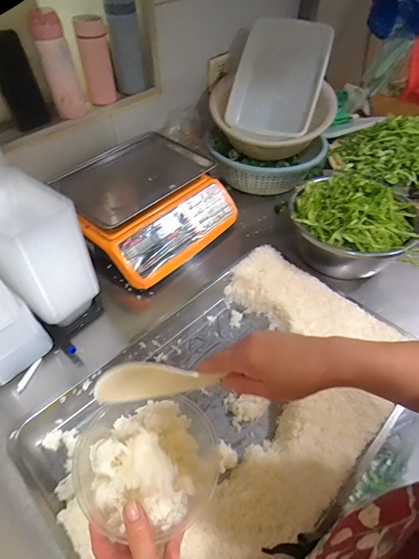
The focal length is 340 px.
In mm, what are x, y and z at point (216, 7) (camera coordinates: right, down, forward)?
(29, -1156, 1461)

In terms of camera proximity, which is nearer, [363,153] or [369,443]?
[369,443]

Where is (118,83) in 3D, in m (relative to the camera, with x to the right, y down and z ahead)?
(-0.222, -0.478, 0.838)

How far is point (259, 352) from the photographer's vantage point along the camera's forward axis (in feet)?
1.135

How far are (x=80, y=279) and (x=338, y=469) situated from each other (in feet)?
1.676

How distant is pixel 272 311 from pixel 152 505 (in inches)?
16.11

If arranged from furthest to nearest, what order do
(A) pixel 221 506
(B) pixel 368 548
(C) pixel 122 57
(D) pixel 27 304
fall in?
(C) pixel 122 57 > (D) pixel 27 304 > (A) pixel 221 506 > (B) pixel 368 548

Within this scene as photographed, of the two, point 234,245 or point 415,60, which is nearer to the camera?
point 234,245

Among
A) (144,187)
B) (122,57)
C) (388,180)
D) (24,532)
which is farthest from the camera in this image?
(144,187)

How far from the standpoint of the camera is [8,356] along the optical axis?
22.97 inches

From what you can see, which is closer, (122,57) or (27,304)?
(27,304)

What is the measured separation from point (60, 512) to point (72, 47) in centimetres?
84.4

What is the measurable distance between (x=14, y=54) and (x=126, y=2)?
266 millimetres

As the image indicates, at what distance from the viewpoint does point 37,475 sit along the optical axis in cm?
48.2

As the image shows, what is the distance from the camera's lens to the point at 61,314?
62.9 cm

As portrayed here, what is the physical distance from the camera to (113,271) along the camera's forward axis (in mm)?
770

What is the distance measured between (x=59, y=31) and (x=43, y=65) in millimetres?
73

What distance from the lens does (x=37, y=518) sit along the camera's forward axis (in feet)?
1.647

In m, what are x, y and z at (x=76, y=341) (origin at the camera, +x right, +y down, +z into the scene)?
(-0.257, 0.121, 0.665)

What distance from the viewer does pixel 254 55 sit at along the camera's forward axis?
935 mm

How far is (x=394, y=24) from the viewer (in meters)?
1.077

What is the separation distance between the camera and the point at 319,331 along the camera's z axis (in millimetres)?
620

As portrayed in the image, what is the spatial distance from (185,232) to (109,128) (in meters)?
0.331
